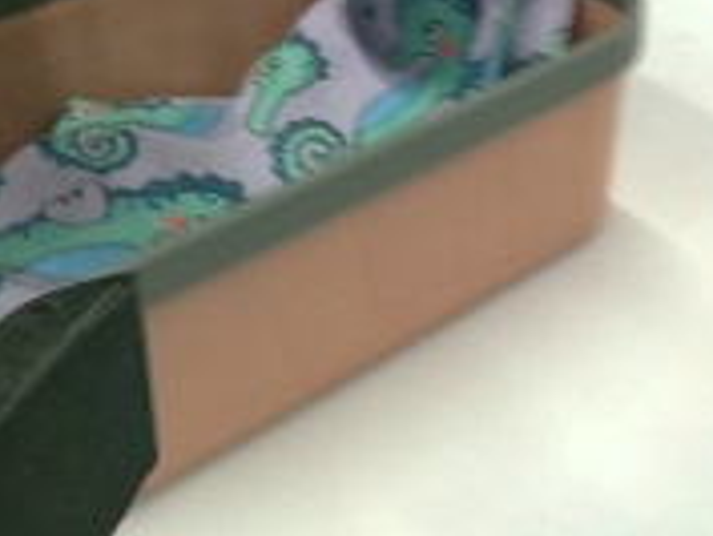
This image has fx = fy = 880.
How far is the bin seen at (412,231) from me, looking through this camera? Answer in a sentence. The scene depth at the bin seen at (412,231) is 262 mm.
does point (670,429) sit closer to the lens than the cloth seen at (267,130) does
Reply YES or NO. YES
Estimate depth: point (296,70). Answer in a sentence. Point (296,70) sits 358 mm from the camera.
How far does the camera sit from point (74,2)? Answer in a sentence. Measured from the camera, point (74,2) is 354 mm away.
Which is farther out, point (58,477) or point (429,360)? Answer in a sentence. Between point (58,477) and point (429,360), the object deeper in the scene is point (429,360).
Tell me the distance from the viewpoint to point (549,441). Answer in a sentence. The camera's distance to point (549,441) comes out to 256 mm.
What's the camera's distance to point (288,457)? Answer in a sentence. The scene depth at point (288,457) is 270 mm.
What's the spatial distance between the bin seen at (412,231) and the cloth seen at (267,130)? Answer in a sentence. The vector from the bin seen at (412,231) to the cloth seen at (267,130) has a length of 105 mm.
